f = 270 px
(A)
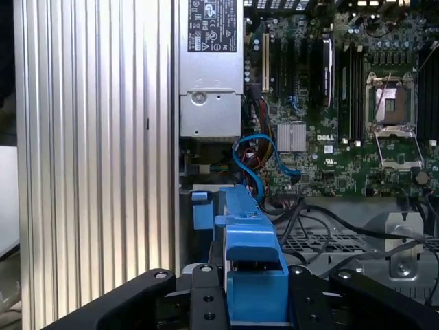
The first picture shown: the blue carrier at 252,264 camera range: 0.112 metres
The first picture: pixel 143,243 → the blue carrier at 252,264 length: 0.371 metres
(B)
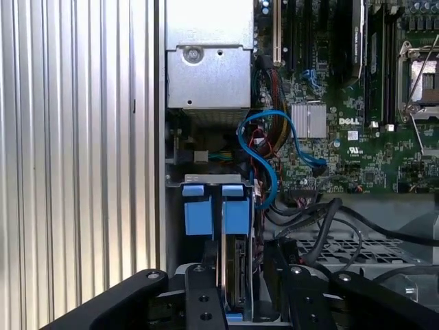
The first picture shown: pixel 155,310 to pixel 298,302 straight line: 0.055 metres
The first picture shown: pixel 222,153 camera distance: 0.410 metres
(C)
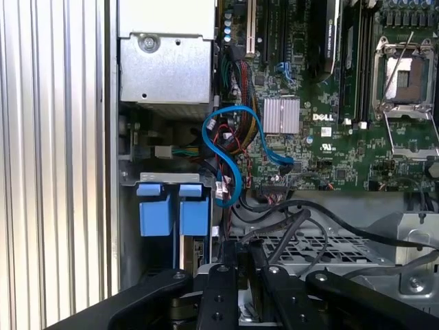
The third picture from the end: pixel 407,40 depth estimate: 0.413 metres
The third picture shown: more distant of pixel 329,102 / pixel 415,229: pixel 329,102
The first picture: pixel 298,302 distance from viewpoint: 0.095 metres
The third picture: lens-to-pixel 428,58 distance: 0.335 metres
